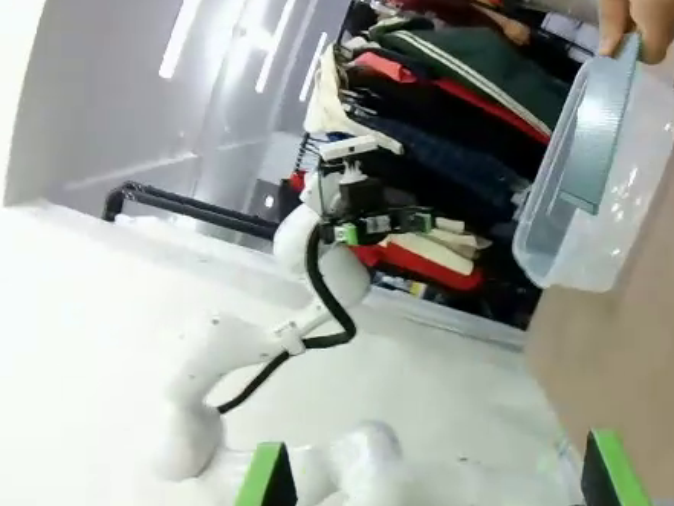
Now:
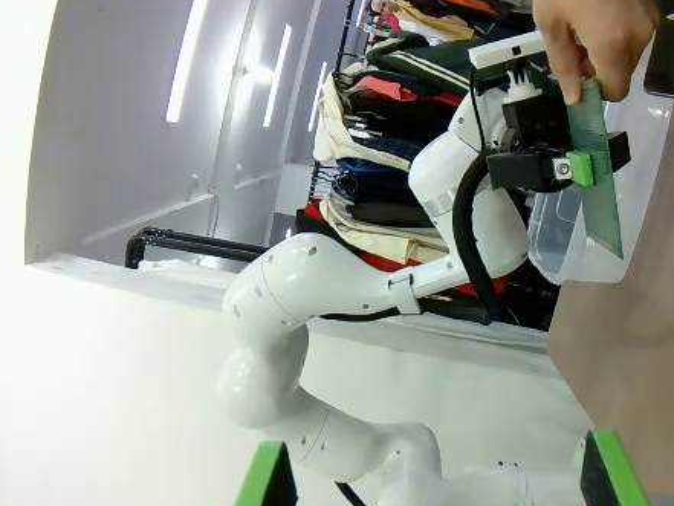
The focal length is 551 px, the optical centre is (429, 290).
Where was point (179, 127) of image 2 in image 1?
[172, 83]
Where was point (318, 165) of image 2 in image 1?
[307, 137]
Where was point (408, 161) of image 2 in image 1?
[397, 144]
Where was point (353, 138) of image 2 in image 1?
[347, 113]
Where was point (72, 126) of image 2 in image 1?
[65, 71]
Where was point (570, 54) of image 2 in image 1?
moved
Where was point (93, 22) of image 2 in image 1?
out of view
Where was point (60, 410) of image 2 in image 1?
[23, 359]
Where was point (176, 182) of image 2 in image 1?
[162, 138]
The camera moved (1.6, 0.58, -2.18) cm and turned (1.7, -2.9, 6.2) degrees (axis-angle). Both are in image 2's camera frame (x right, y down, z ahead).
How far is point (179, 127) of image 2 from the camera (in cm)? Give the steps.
Same point in image 1: (172, 83)
Lens distortion: too large to triangulate
Depth ≈ 313.2 cm
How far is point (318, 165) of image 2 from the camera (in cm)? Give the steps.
Same point in image 1: (307, 137)
Lens distortion: too large to triangulate
Depth ≈ 212.0 cm
